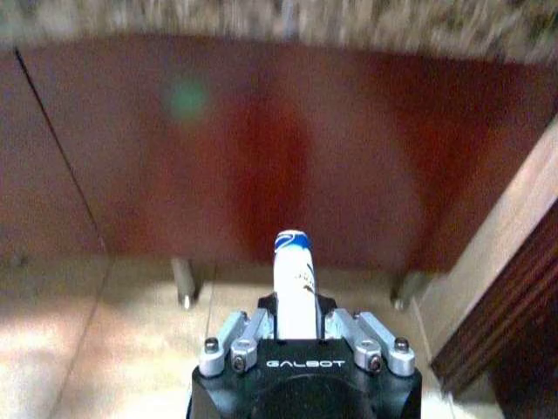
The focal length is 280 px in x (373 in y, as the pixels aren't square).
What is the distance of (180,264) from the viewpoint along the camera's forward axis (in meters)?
0.716

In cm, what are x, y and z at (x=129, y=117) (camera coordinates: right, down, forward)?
(-23.1, -11.3, 42.9)

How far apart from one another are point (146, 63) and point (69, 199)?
0.292 meters

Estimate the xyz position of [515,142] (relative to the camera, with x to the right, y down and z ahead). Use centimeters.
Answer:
(38.3, -9.1, 46.1)

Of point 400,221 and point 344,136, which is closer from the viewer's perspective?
point 344,136

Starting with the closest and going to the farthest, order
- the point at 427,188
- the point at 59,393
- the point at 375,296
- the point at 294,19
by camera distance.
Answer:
the point at 294,19
the point at 427,188
the point at 59,393
the point at 375,296

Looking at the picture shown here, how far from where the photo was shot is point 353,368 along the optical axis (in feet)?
0.411

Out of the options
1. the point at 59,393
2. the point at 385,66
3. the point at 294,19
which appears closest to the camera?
the point at 294,19

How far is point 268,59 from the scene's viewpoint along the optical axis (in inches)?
14.97

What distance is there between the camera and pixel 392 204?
1.784ft

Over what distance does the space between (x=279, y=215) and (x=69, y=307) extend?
63.9 cm

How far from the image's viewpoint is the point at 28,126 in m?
0.436

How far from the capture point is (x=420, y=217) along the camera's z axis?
562mm

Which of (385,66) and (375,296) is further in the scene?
(375,296)

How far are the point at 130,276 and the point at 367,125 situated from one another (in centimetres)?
73.6

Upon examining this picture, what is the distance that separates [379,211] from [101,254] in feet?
1.974

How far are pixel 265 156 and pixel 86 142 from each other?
11.30 inches

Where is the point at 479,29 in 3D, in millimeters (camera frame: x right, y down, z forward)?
(224, -159, 318)

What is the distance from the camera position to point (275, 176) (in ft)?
1.644

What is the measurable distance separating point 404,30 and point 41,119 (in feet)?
1.698

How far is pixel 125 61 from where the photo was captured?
0.381 metres

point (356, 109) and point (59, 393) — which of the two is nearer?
point (356, 109)

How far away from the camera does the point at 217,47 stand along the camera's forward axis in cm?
37.0
